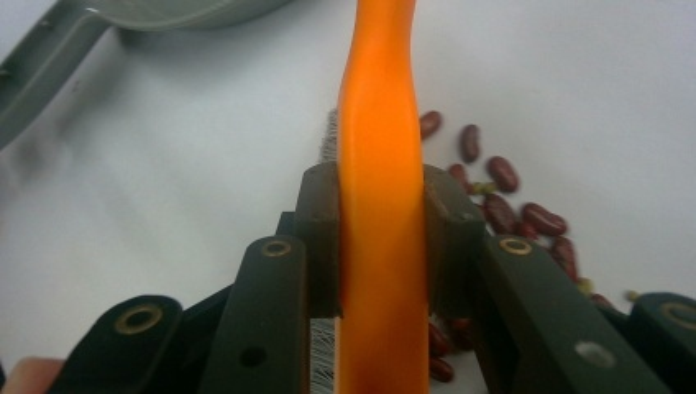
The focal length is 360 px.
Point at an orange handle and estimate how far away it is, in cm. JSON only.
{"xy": [383, 324], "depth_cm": 7.7}
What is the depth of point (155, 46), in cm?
20.4
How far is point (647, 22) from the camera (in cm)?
13.2
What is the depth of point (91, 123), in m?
0.206
